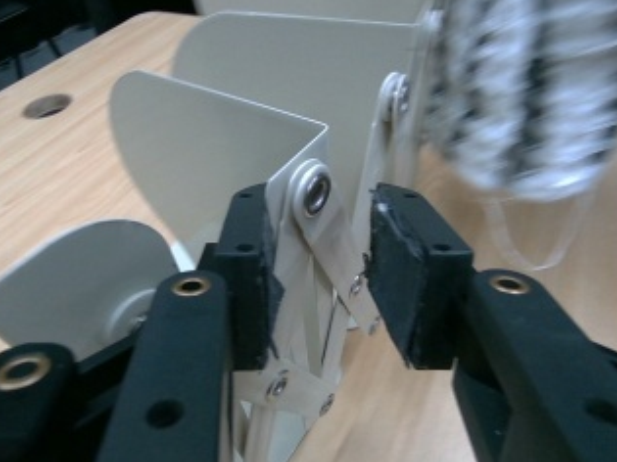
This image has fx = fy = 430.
Input: Tell me the distance from the camera to the surface at (367,355). I need it in cm. Tell me briefly.
Output: Roughly 22.2 cm.
Input: Which is nearer to the camera, would you say: the surface at (494,396) or the surface at (433,157)? Tell me briefly.
Output: It looks like the surface at (494,396) is nearer.
Input: Find which of the surface at (420,314) and the surface at (200,345) lies farther from the camera. Tell me briefly.
Output: The surface at (420,314) is further.
